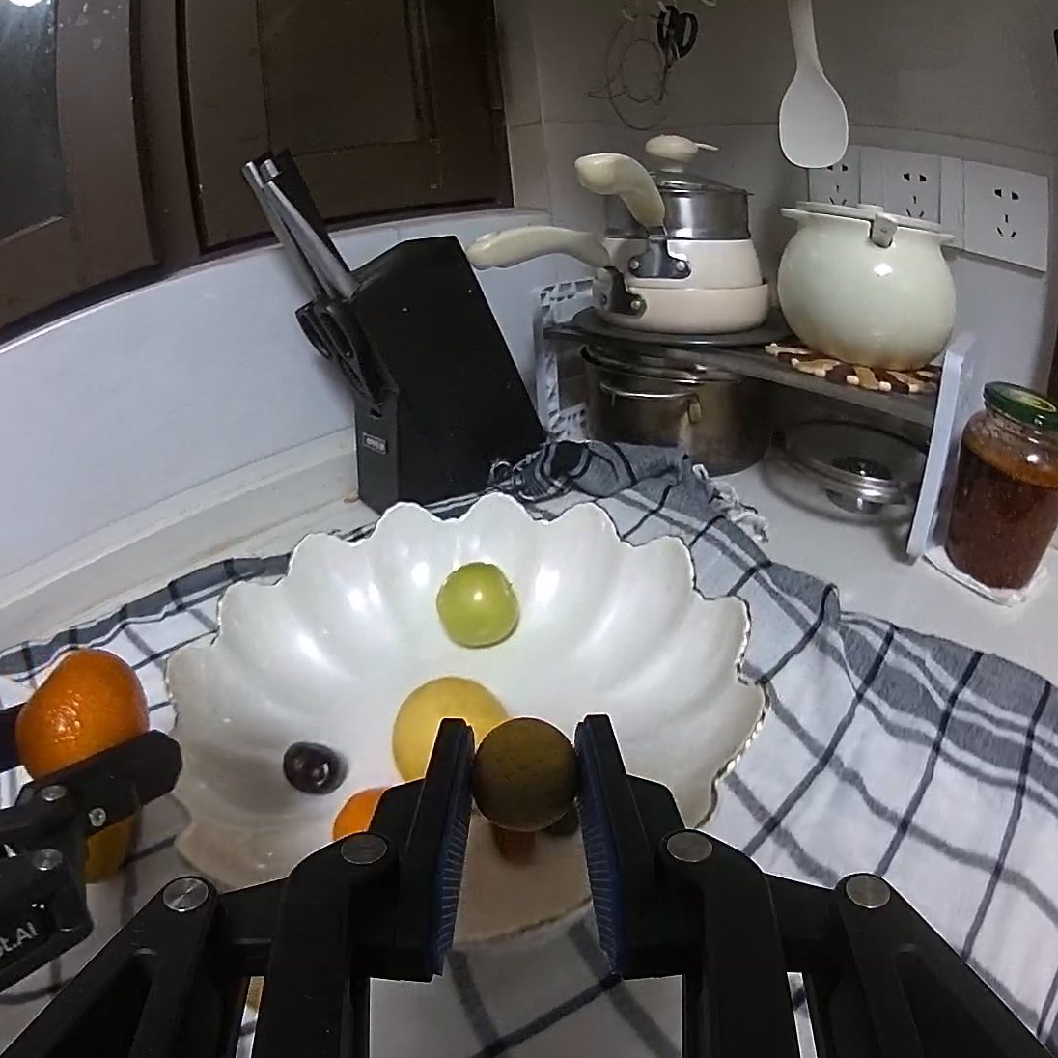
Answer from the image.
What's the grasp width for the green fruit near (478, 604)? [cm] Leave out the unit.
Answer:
4.6
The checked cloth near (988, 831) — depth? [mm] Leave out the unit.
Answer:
208
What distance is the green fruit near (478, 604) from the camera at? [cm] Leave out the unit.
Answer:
33.4
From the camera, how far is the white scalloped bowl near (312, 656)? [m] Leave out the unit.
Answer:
0.340
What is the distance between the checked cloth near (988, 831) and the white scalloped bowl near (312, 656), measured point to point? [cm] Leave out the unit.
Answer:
38.9
